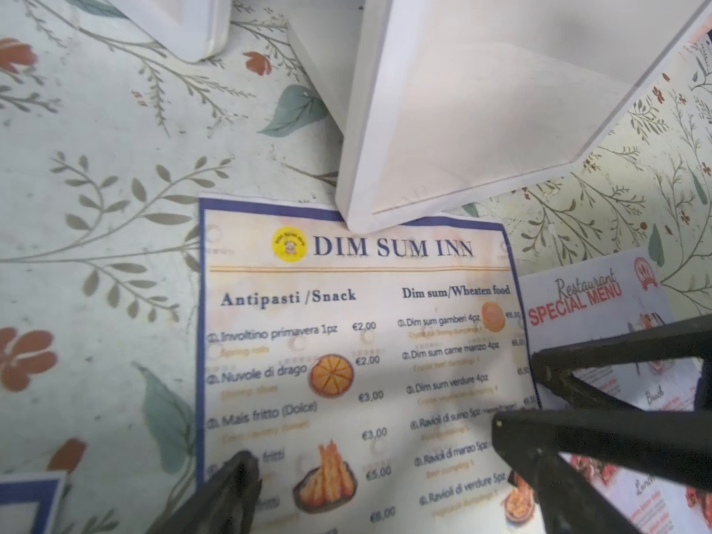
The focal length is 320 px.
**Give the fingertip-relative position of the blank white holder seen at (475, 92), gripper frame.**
Head 2.8 cm right, 9.3 cm up and 6.4 cm forward.

